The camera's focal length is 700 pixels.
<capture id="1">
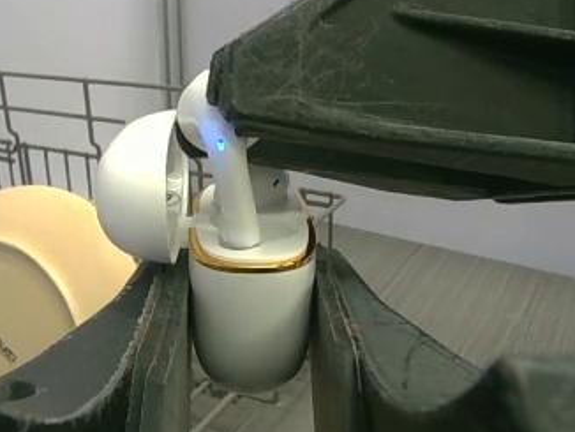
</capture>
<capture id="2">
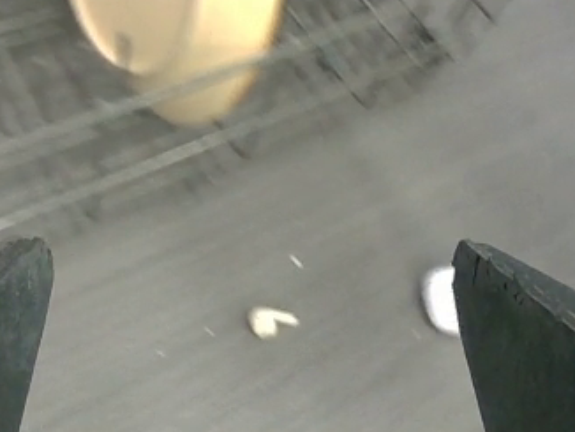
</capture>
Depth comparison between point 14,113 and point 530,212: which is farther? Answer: point 530,212
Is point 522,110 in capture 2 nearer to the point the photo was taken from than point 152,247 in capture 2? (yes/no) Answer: no
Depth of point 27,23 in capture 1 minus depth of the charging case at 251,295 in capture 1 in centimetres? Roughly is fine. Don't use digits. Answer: sixty-nine centimetres
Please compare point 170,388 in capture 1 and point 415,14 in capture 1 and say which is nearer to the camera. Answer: point 170,388 in capture 1
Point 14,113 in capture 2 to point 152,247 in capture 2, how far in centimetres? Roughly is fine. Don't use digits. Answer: fourteen centimetres
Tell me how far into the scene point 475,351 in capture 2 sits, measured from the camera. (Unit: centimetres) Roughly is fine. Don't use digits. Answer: fourteen centimetres
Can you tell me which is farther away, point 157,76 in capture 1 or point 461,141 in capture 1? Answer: point 157,76 in capture 1
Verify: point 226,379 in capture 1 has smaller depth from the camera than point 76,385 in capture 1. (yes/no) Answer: no
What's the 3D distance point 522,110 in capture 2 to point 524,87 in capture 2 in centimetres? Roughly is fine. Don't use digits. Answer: three centimetres
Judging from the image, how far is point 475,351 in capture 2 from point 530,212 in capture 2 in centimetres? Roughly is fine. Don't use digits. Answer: forty-five centimetres
